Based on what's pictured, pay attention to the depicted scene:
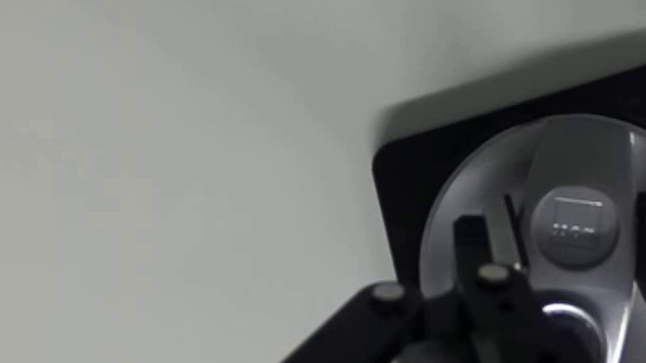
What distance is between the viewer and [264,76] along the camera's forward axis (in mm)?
203

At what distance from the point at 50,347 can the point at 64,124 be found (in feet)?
0.211

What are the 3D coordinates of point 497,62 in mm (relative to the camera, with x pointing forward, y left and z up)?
(178, -46, 31)

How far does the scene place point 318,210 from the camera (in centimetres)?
19.3

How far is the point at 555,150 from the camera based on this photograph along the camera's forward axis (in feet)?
0.504

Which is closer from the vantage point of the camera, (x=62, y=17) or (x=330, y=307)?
(x=330, y=307)

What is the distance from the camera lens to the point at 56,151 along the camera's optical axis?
0.225 metres

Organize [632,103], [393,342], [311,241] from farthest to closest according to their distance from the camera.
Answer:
[311,241]
[632,103]
[393,342]

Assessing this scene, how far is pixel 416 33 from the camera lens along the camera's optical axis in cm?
18.7

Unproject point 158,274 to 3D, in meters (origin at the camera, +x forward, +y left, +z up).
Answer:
(0.208, 0.044, -0.026)

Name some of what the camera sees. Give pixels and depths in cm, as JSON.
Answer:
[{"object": "silver turn handle", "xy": [579, 165], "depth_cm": 14.9}, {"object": "round metal dish", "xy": [469, 195], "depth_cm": 16.8}, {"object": "black plate", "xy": [408, 184], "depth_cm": 17.9}]

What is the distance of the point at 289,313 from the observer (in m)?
0.193

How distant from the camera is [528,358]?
0.309 ft

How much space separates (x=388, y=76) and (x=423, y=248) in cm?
4.8

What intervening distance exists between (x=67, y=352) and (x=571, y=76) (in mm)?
160

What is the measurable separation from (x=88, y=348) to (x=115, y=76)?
78 mm

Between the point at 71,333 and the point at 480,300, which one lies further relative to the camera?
the point at 71,333

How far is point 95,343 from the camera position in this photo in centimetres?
21.3
